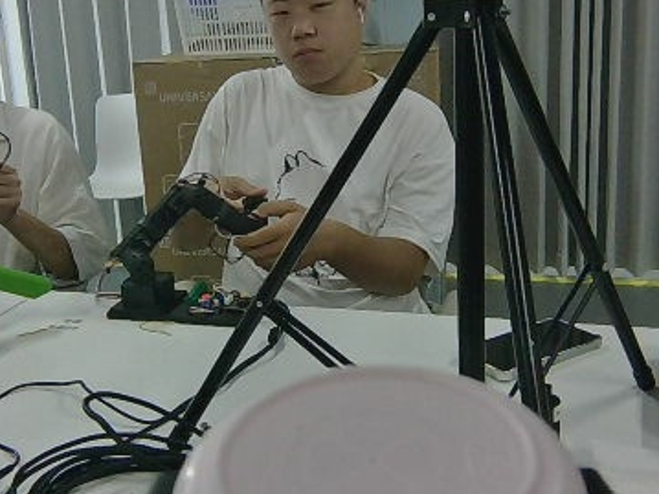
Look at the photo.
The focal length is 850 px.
The camera is separated from the spot at pixel <571, 11> by 3113 millimetres.
When the spot at pixel <349, 353> and the spot at pixel <536, 395> are compared by distance to the camera, the closer is the spot at pixel <536, 395>.
When the spot at pixel <346, 452> and the spot at pixel <355, 353> are compared by distance to the camera, the closer is the spot at pixel <346, 452>.
The real-world distance between the spot at pixel <346, 452> and the spot at pixel <177, 61> is approximately 2553 millimetres.
Judging by eye, the spot at pixel <177, 61> is 2564 millimetres from the camera.
From where the picture was taken, the spot at pixel <2, 463> is about 825 millimetres away.
